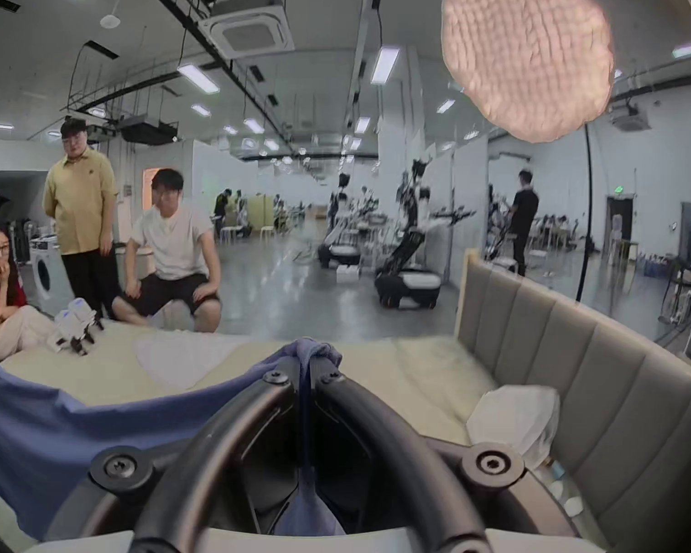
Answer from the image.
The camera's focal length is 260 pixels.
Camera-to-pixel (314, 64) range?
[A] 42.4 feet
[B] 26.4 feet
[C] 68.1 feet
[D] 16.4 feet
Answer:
[D]
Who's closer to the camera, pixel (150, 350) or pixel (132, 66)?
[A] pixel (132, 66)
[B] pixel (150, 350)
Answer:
[B]
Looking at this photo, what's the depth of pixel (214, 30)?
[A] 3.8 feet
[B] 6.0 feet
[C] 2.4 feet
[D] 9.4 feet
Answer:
[B]
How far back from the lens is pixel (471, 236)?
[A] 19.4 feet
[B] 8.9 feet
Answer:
[B]
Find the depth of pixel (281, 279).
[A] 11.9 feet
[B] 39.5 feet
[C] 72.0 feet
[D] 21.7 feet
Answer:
[A]
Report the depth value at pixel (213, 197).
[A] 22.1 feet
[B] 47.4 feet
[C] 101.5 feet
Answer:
[A]
